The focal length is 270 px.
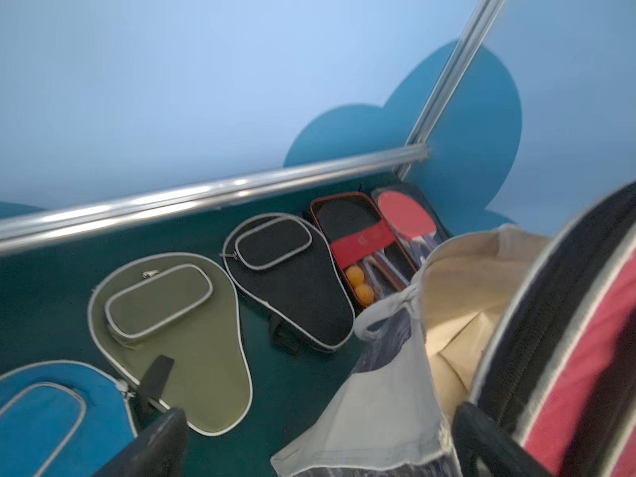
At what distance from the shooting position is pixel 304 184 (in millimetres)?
603

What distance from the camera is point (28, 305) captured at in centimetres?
36.3

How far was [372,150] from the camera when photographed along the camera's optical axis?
723 mm

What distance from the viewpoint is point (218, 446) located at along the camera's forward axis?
32.3 cm

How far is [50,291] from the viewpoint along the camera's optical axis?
379mm

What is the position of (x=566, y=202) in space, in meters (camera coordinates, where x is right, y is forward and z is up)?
(0.510, 0.547, 0.067)

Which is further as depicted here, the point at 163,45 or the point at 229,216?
the point at 229,216

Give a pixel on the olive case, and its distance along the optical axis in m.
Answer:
(190, 331), 0.385 m

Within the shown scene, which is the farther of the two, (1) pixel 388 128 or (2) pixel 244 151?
(1) pixel 388 128

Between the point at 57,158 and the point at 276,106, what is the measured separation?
32.9cm

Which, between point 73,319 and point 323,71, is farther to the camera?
point 323,71

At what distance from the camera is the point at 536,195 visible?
586mm

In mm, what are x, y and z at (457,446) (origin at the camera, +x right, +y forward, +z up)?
(44, 79, -61)

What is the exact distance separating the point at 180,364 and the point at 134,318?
0.09 metres

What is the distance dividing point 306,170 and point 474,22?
0.46 metres

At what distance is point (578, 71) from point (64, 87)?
0.80 meters

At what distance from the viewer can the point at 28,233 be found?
0.38 meters

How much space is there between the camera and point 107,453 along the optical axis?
285 mm
